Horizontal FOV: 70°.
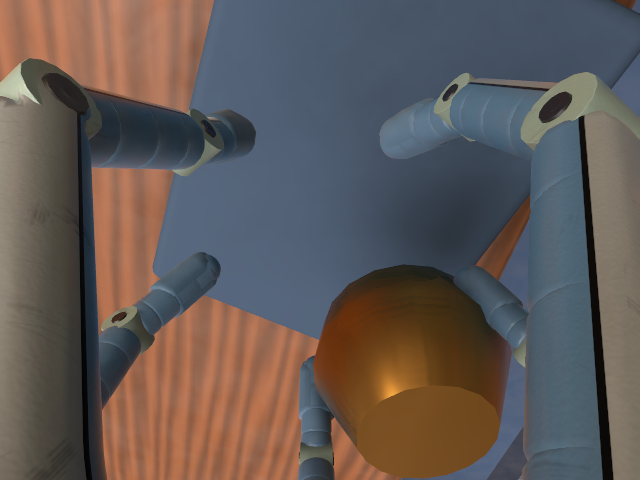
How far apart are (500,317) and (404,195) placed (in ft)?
0.317

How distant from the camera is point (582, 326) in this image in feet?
0.155

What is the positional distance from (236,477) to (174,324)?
0.695 ft

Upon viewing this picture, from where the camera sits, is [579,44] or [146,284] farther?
[146,284]

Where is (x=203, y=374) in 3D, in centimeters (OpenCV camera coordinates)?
(-9.8, 11.3, 38.7)

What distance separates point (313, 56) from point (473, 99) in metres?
0.125

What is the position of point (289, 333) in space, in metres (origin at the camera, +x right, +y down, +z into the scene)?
(-0.023, 0.070, 0.346)

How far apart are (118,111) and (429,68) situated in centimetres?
15.9

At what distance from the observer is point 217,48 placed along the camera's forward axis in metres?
0.214

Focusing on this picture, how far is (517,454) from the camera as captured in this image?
104.0 centimetres

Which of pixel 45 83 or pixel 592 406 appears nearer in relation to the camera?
pixel 592 406

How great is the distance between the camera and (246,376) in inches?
14.98

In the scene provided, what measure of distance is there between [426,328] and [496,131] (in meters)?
0.085

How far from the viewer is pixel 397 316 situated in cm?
16.2

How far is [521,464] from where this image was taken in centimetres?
105.8

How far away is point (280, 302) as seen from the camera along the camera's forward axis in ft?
0.968

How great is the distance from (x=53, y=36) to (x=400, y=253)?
223 millimetres

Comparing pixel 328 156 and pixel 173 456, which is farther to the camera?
pixel 173 456

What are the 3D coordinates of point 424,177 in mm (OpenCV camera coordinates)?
(53, -32, 235)

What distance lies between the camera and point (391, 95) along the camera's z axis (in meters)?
0.214

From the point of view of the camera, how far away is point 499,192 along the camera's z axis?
233mm

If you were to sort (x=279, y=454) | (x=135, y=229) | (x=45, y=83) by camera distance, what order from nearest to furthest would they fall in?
(x=45, y=83), (x=135, y=229), (x=279, y=454)

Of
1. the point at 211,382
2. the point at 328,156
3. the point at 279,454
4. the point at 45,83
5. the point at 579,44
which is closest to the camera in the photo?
the point at 45,83
